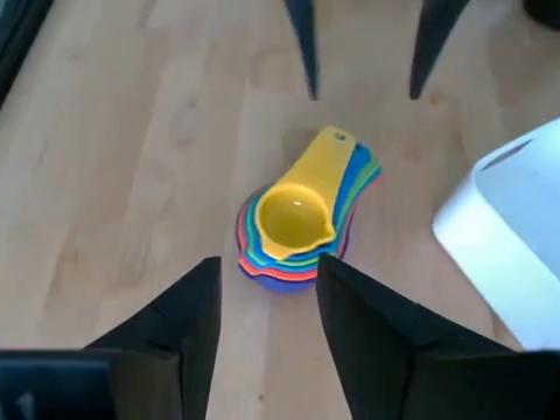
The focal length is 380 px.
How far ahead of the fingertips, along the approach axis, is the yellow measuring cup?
174 mm

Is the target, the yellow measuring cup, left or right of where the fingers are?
right

